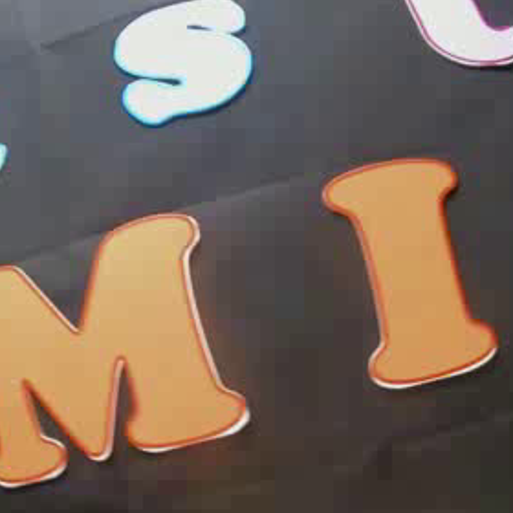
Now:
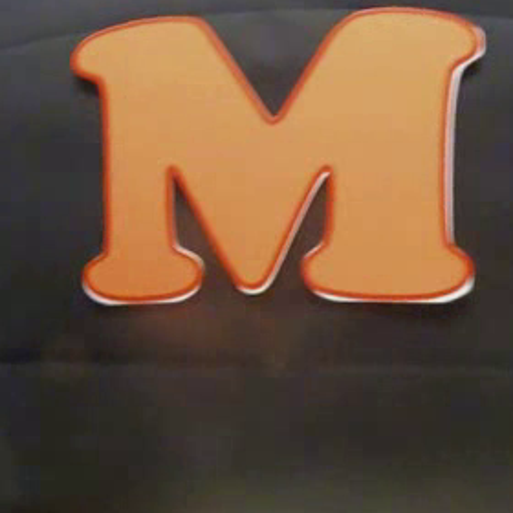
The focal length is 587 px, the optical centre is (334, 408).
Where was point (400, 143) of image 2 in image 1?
[162, 325]
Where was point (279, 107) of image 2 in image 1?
[79, 321]
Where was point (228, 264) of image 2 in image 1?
[78, 442]
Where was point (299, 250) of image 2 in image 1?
[121, 420]
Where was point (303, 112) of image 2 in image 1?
[94, 321]
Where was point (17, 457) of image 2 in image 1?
out of view
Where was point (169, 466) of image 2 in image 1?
out of view
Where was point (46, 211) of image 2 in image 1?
out of view
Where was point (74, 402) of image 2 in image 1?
out of view
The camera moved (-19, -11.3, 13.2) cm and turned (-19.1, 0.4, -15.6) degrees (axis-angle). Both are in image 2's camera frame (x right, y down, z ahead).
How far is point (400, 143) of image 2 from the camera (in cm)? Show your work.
Same point in image 1: (162, 325)
Lens distortion: too large to triangulate
Estimated depth ≈ 43.5 cm
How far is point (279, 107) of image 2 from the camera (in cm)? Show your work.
Same point in image 1: (79, 321)
Lens distortion: too large to triangulate
Estimated depth ≈ 41.8 cm
